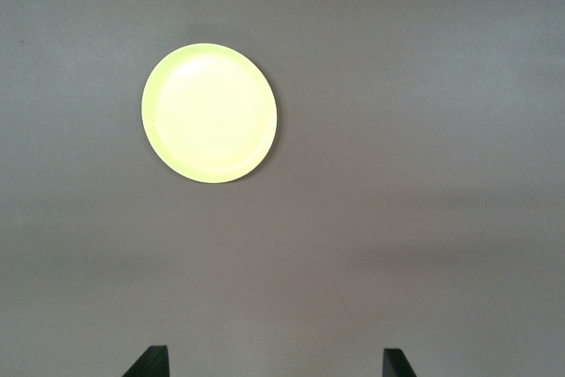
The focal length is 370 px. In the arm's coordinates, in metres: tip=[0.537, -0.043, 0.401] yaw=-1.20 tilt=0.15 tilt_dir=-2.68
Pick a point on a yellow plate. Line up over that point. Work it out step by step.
Yellow plate: at (208, 100)
Spot straight below the gripper: (289, 194)
Offset right in the image ~ -0.109 m
Offset up in the image ~ 0.137 m
Image right, in the arm's axes = (cos(yaw), sin(yaw)) = (cos(-1.20), sin(-1.20)) = (0.362, -0.932)
Image up, in the arm's axes = (-sin(yaw), cos(yaw)) = (0.932, 0.362)
Move = offset right * image right + offset up * image up = -0.109 * (0.362, -0.932) + 0.137 * (0.932, 0.362) = (0.088, 0.151) m
Target = tip + move = (0.537, -0.043) + (0.088, 0.151) = (0.625, 0.108) m
Length of the move = sqrt(0.088**2 + 0.151**2) = 0.175 m
Lined up before the move (within 0.02 m)? 0.175 >= 0.02, so no
